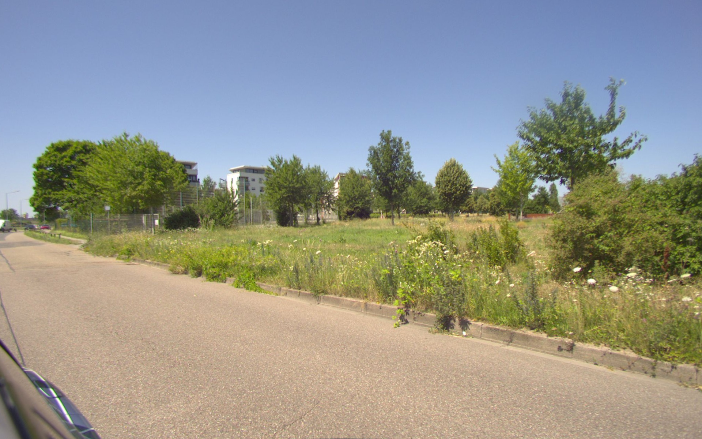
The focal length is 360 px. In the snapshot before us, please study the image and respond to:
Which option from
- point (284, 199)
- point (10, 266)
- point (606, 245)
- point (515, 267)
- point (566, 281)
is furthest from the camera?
point (284, 199)

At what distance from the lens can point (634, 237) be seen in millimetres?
6013

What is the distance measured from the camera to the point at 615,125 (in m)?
11.3

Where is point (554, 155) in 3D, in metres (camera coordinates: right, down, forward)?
(6.63, -1.94, 11.60)

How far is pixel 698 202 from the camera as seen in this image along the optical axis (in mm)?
6625

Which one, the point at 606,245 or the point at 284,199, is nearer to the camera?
the point at 606,245

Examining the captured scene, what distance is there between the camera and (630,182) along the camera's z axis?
7840mm

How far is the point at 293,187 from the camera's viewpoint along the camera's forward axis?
143ft

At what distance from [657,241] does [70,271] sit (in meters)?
14.8

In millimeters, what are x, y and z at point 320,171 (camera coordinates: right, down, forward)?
(-4250, -7781, 62435)

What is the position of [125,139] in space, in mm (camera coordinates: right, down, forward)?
(-20041, -6944, 33194)

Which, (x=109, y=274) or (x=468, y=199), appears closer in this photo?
(x=109, y=274)

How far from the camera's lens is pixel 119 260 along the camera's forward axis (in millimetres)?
15004

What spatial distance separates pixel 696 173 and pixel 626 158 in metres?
4.70

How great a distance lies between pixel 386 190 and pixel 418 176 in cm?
346

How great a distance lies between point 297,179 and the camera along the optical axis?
1755 inches

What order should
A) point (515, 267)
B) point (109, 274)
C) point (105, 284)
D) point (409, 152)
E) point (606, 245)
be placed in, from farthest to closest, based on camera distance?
1. point (409, 152)
2. point (109, 274)
3. point (105, 284)
4. point (515, 267)
5. point (606, 245)

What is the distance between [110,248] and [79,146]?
5216 centimetres

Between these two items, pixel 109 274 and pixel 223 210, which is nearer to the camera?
pixel 109 274

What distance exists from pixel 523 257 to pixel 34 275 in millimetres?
13230

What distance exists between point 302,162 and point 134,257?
108 ft

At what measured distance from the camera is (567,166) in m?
11.7

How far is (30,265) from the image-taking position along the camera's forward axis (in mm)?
13243
